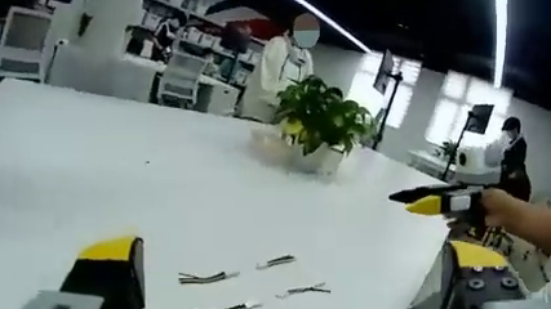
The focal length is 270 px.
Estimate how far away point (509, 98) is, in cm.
413.1
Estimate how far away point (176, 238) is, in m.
0.36
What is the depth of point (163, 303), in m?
0.23
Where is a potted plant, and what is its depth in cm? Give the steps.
Position in the image: (323, 125)
Endpoints: (282, 91), (347, 153)
Span in pixels = √((347 - 282)² + (153 - 91)²) = 90 px
True span ≈ 32.8 cm
Distance from the camera = focal length · true span / span in pixels = 270 · 32.8 / 90 = 98.4 cm
